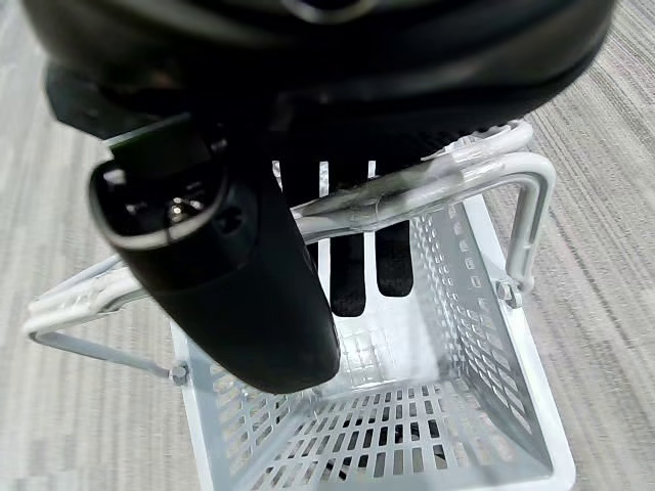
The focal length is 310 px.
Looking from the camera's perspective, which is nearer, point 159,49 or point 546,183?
point 159,49

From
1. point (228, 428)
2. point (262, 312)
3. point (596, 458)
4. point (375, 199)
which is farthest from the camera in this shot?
point (596, 458)

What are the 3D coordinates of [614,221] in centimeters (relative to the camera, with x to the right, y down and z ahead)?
(53.1, -6.3, 56.3)

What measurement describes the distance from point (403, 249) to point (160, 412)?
0.725 meters

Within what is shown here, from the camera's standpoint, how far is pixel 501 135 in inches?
4.08

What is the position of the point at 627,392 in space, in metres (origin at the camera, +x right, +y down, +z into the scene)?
(0.501, 0.228, 0.501)

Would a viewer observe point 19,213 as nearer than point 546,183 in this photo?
No

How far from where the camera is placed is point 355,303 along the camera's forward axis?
128 mm

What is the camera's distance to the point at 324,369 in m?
0.087

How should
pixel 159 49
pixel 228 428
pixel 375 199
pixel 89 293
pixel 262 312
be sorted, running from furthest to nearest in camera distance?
pixel 228 428
pixel 89 293
pixel 375 199
pixel 262 312
pixel 159 49

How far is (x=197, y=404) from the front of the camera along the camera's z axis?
0.268 m

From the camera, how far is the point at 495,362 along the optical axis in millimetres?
261

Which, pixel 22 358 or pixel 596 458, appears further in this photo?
pixel 22 358

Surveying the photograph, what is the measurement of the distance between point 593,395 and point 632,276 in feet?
0.714

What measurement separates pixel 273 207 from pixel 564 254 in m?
0.675

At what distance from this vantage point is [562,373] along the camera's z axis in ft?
1.718

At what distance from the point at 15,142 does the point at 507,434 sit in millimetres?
1660

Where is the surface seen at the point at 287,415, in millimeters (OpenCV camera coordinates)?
(-49, 196, 375)

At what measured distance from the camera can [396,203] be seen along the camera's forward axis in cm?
9.2

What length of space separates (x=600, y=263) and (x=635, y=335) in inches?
5.08

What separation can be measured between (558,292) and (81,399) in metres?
1.009

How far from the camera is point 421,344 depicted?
0.485 m

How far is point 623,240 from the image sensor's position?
1.805 feet
